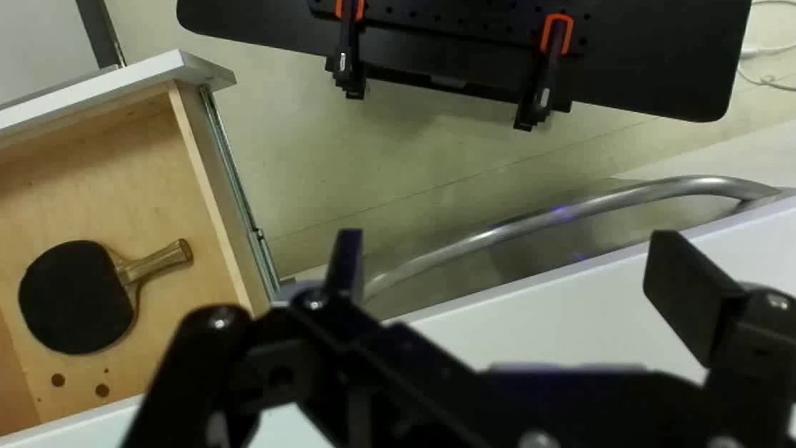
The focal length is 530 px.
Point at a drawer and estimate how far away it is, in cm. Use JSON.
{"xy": [89, 163], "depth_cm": 71.7}
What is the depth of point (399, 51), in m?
0.566
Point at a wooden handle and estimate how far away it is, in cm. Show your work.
Position in the image: (173, 255)
Opposite edges: (121, 278), (189, 248)
Apparent size = √((189 − 121)² + (278 − 248)²) = 74 px
Physical size ≈ 10.2 cm
Distance = focal length × physical size ÷ apparent size = 530 × 10.2 ÷ 74 = 73.1 cm
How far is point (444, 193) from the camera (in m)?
1.384
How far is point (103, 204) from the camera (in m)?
0.720
